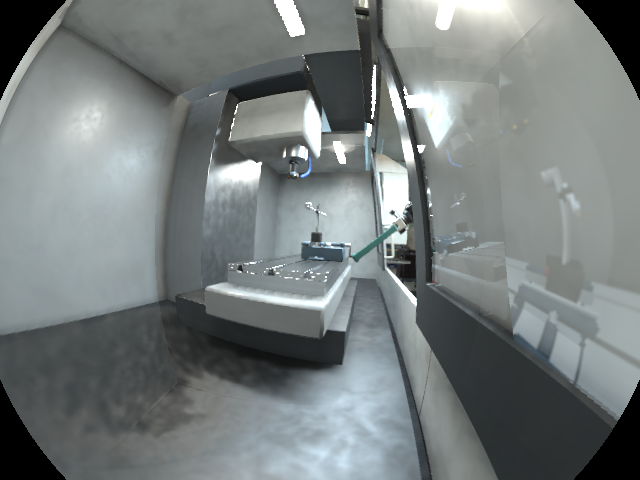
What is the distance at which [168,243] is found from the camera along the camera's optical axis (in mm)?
1081

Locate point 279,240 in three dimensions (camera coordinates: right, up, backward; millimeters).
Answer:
(-548, -7, -2811)

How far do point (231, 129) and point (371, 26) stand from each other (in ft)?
3.287

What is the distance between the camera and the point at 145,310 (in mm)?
835

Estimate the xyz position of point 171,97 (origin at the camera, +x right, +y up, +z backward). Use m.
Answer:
(-0.973, 0.934, -0.908)

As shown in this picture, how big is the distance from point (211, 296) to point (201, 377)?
283 millimetres

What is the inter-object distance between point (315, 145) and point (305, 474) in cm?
145.5

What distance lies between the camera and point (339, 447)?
28.9 cm

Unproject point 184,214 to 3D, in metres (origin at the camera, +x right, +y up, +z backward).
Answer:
(-0.794, 0.149, -1.050)

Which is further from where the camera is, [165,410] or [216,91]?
[216,91]

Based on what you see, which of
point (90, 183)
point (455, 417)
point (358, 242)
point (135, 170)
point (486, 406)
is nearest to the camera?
point (486, 406)

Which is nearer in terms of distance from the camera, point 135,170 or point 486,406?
point 486,406

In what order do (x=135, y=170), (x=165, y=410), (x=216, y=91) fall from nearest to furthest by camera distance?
1. (x=165, y=410)
2. (x=135, y=170)
3. (x=216, y=91)

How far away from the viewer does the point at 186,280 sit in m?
1.041

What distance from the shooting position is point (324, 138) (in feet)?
5.668

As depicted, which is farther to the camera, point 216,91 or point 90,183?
point 216,91

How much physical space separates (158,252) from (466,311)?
1.447m

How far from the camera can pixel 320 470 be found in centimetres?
22.4

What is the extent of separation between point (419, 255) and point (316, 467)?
22.10 inches

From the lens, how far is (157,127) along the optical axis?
882 millimetres

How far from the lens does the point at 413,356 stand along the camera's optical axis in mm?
640

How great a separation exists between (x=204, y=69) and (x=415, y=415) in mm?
1798

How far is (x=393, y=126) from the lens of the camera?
2698 mm
